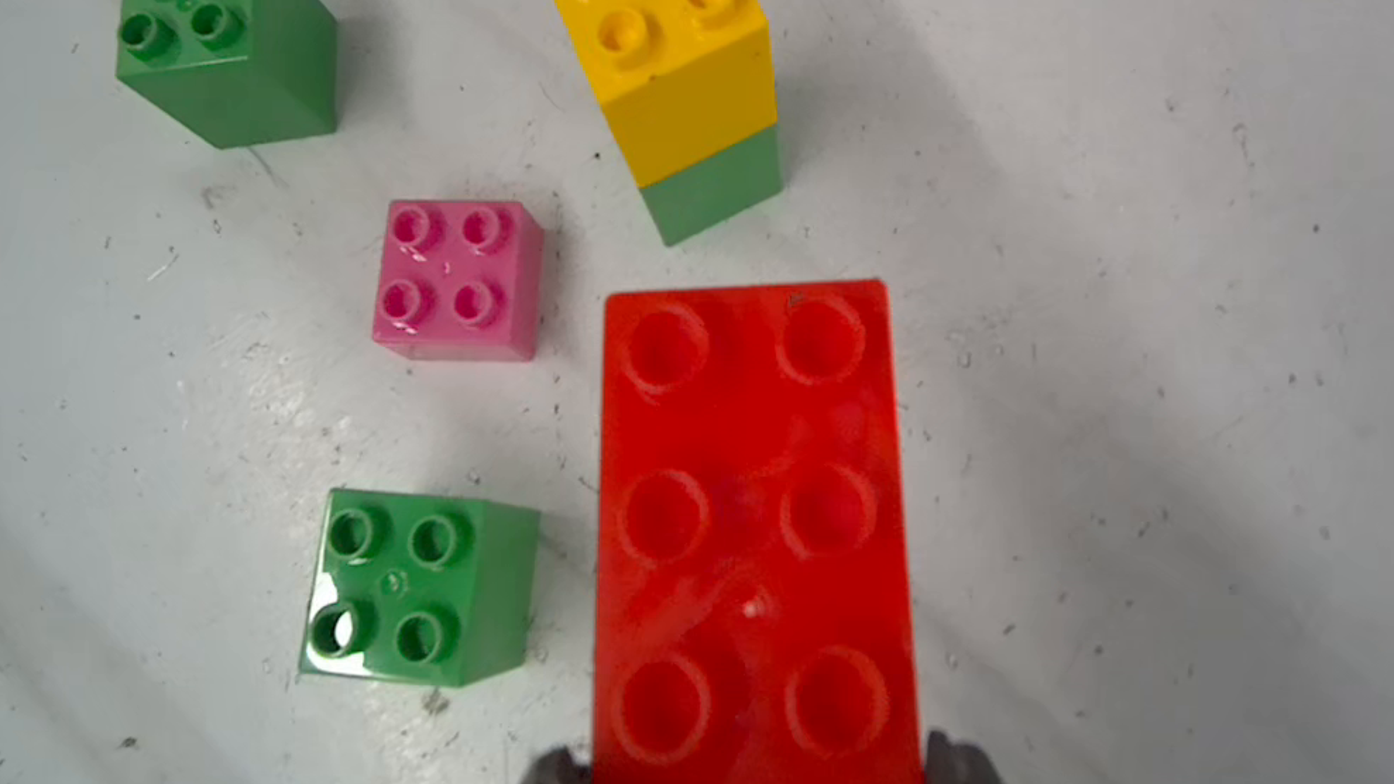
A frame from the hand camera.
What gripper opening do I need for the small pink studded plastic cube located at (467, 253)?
3.5 cm
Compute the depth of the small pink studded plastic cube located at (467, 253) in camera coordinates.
21.3 cm
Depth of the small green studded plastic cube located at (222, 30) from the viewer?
20.7 cm
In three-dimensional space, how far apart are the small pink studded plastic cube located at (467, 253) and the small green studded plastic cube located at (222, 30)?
6.9 cm
